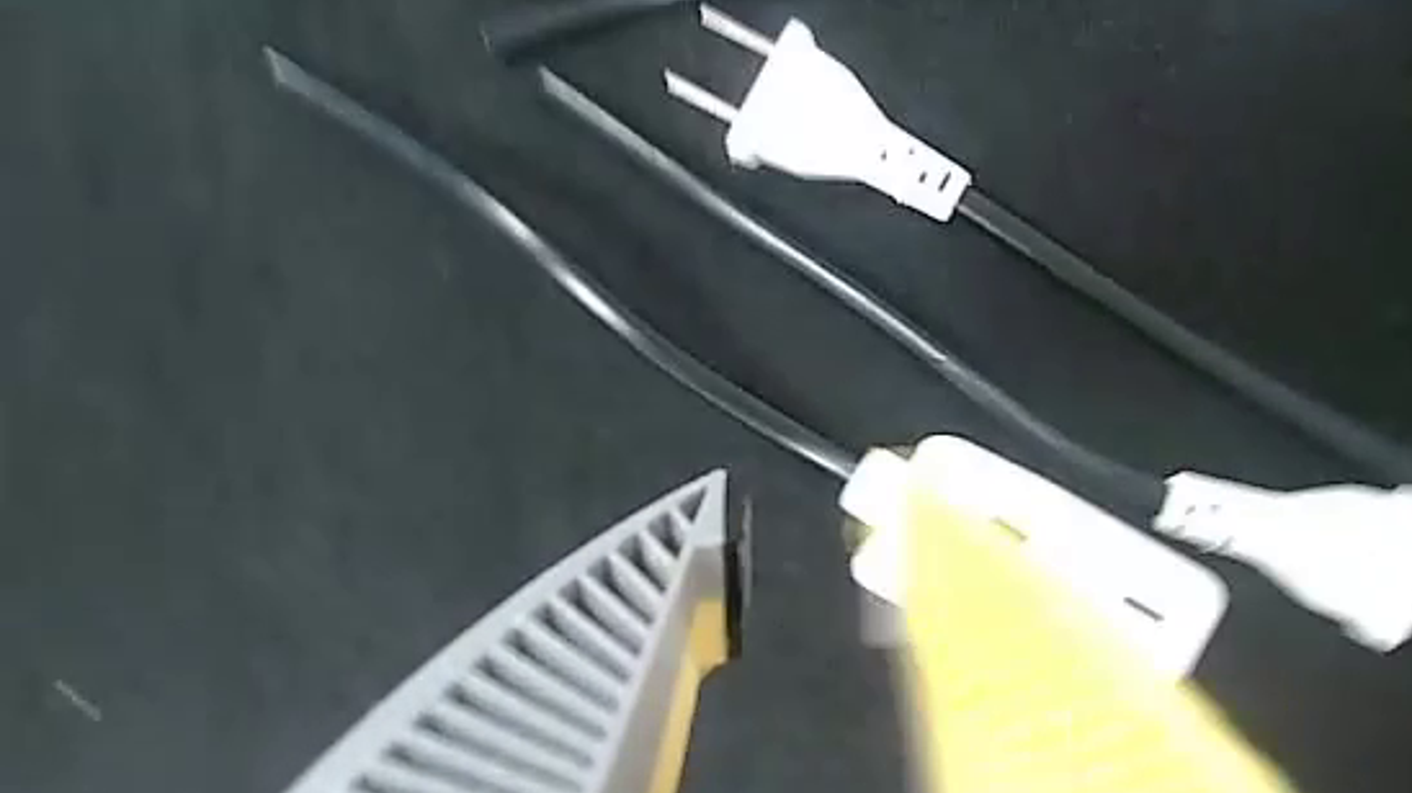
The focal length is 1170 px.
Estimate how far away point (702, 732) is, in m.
0.203
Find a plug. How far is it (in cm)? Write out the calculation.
Pixel: (810, 122)
Endpoints: (775, 168), (856, 77)
Size in the image = sqrt((856 - 775)**2 + (168 - 77)**2) = 122 px
Real size ~ 2.1 cm
Depth = focal length * real size / size in the image = 1170 * 2.1 / 122 = 20.1 cm
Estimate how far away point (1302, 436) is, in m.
0.194
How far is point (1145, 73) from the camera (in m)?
0.202
